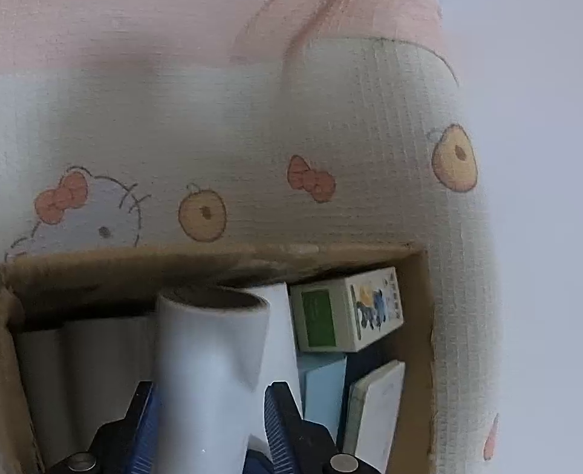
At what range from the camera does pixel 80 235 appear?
0.838 feet

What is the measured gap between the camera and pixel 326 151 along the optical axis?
32.5 cm

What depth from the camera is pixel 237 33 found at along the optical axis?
0.34 m

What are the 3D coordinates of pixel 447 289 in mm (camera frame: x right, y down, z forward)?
(127, 37, 279)

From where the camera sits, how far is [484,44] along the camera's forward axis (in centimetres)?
30.0

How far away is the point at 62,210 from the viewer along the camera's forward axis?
0.809ft

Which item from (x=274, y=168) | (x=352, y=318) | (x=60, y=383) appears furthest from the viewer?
(x=274, y=168)

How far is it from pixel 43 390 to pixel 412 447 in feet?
0.95

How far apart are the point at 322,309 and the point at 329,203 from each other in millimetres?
123

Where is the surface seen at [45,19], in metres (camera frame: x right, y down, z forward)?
(-0.187, -0.194, 0.221)

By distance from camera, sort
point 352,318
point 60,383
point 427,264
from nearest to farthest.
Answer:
point 60,383
point 352,318
point 427,264

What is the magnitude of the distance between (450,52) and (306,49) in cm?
13.4

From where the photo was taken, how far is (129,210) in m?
0.29

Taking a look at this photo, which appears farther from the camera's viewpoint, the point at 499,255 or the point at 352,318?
the point at 499,255

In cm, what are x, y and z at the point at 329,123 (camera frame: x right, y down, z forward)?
(3.6, -10.1, 31.9)

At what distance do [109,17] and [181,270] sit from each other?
27.4 centimetres

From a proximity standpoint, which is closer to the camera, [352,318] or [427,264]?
[352,318]

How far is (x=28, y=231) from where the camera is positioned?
22.3 centimetres

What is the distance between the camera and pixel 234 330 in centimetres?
11.5

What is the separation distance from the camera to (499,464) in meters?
0.30

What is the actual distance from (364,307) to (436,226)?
0.324 ft

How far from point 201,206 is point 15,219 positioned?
0.569ft

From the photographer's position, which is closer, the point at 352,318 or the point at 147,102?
the point at 352,318
